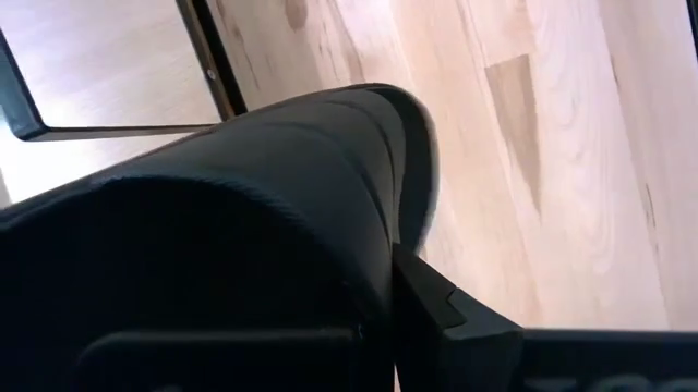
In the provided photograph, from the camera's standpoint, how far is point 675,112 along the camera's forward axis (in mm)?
256

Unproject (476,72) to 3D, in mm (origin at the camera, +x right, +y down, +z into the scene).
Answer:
(94, -96, 265)

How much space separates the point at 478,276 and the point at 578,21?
0.21 m

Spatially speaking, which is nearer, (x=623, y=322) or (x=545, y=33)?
(x=545, y=33)

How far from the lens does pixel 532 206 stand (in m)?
0.28

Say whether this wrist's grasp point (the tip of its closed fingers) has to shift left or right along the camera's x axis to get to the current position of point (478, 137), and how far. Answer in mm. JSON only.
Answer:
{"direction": "right", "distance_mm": 89}

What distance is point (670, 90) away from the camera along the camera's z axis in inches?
9.96

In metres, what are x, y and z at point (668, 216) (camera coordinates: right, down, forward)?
(0.245, 0.013, 0.271)

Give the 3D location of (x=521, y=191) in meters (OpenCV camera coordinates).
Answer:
(0.135, -0.006, 0.279)

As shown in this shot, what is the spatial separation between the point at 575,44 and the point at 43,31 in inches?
15.12

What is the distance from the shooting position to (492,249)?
29.1 centimetres

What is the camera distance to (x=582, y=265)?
286 millimetres

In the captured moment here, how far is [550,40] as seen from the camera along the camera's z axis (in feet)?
0.84

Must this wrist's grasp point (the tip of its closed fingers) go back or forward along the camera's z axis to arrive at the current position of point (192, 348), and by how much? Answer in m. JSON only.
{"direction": "back", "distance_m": 0.076}

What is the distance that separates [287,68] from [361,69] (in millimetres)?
59

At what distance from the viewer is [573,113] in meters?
0.26

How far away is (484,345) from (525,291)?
0.29m

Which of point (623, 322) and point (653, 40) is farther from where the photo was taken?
point (623, 322)

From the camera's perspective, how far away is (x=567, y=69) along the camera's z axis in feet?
0.84

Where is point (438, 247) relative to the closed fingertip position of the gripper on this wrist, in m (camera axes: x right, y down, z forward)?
(0.063, 0.022, 0.186)

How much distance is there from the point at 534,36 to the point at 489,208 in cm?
13.2

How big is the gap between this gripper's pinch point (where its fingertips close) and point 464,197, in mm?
194

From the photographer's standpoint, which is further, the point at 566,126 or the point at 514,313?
the point at 514,313

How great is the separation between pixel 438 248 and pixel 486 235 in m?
0.04

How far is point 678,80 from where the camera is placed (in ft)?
0.82
